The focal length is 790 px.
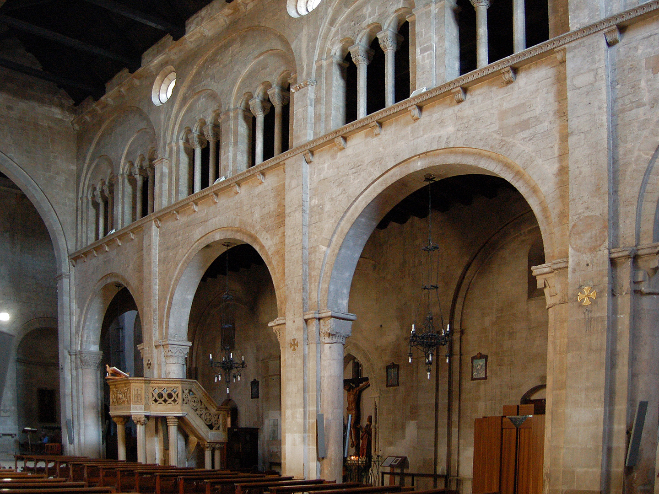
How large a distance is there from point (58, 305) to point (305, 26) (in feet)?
41.8

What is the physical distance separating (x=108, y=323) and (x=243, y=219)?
10680 mm

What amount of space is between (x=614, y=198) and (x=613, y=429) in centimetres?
295

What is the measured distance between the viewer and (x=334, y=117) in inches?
604

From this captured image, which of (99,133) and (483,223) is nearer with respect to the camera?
(483,223)

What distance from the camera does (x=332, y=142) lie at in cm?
1502

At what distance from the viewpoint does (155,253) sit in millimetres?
19888

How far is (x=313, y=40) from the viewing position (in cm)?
1600

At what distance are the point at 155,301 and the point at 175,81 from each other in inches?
228

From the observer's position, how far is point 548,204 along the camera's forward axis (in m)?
11.2

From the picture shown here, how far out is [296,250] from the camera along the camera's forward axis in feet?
49.8

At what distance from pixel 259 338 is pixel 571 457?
14712 mm

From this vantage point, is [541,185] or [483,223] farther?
[483,223]

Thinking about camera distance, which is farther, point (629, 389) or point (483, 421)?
point (483, 421)

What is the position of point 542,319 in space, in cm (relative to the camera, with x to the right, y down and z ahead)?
(437, 149, 1635)

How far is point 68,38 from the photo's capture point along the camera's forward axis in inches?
807

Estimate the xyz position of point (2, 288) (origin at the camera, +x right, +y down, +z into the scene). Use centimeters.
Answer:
(-1132, 143, 2740)

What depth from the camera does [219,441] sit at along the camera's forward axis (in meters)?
18.4

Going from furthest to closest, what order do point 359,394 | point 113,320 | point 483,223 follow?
point 113,320
point 359,394
point 483,223

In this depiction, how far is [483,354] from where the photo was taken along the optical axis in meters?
17.2

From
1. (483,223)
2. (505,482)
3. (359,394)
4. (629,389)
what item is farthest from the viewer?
(359,394)

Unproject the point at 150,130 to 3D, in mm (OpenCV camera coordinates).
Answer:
(-4814, -3129, 21323)

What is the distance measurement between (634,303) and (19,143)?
19.1 m
